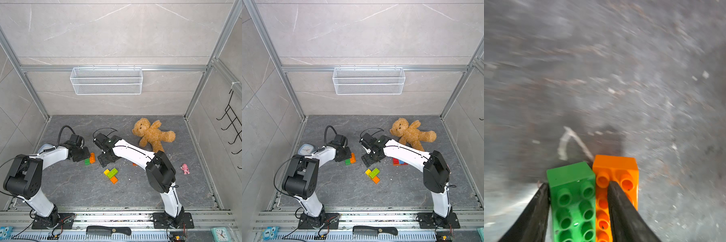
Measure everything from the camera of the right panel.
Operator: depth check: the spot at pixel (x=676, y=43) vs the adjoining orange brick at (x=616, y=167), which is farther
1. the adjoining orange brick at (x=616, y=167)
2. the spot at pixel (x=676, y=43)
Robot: 2
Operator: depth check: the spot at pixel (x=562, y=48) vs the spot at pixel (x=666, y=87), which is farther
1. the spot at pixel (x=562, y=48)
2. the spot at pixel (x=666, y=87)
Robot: 2
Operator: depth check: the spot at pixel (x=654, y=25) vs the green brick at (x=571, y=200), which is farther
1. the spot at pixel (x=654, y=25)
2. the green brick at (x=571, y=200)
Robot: 1
